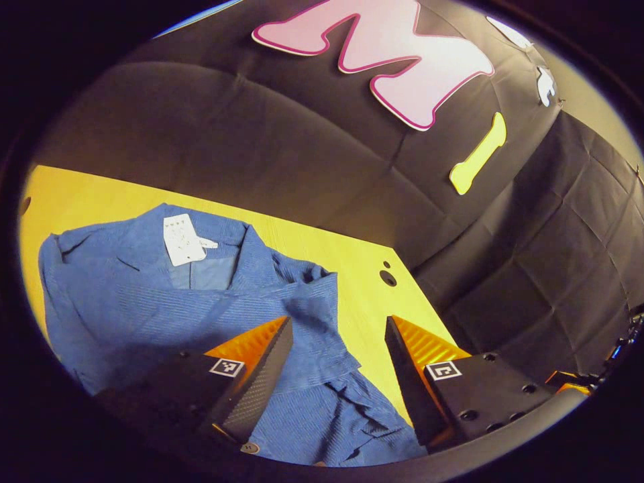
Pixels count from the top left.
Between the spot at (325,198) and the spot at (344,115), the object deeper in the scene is the spot at (325,198).
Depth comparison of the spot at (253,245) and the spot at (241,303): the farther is the spot at (253,245).
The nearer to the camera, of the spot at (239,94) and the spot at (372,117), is the spot at (239,94).
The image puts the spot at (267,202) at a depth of 32.6 cm.
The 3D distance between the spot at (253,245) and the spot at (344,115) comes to 23.2 cm.
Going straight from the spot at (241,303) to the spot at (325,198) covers 22.8 cm.
